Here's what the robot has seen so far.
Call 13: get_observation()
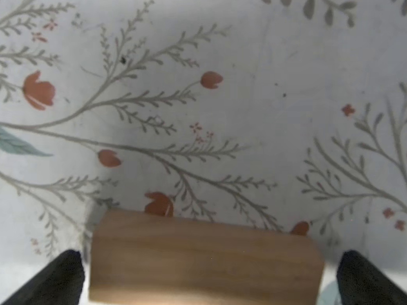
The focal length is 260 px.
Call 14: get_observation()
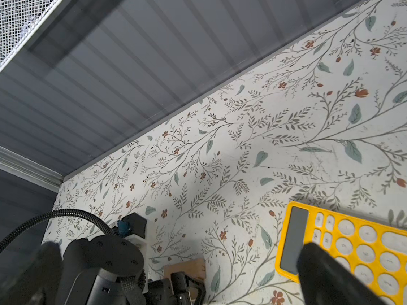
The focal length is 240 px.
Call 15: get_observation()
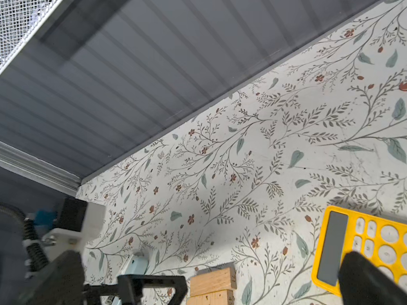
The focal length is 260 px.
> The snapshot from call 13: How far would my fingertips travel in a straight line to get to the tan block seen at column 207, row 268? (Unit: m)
around 0.011 meters
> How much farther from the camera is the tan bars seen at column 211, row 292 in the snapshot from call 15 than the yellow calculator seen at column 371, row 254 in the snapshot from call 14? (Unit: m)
0.118 meters
